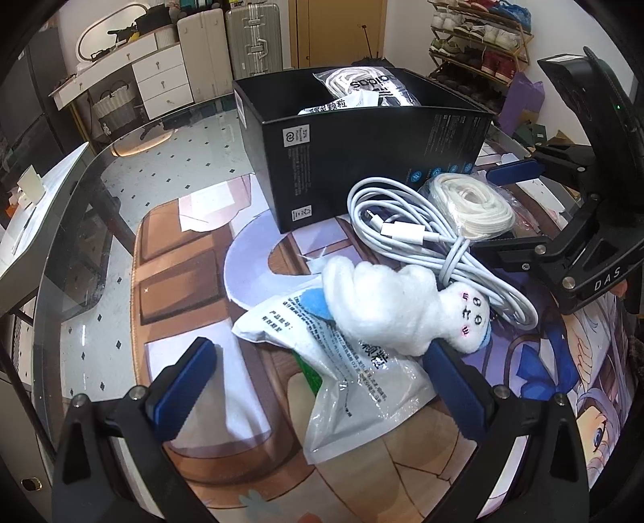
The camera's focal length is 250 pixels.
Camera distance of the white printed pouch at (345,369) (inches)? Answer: Roughly 3.6 inches from the viewpoint.
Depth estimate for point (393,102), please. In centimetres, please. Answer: Somewhere near 15.5 centimetres.
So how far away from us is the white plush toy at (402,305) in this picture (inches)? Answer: Depth: 3.3 inches.
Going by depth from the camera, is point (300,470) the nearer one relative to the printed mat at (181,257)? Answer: Yes.
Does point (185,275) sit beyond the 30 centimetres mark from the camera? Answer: No.
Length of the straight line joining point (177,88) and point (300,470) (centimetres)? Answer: Roughly 187.1 centimetres in a straight line.
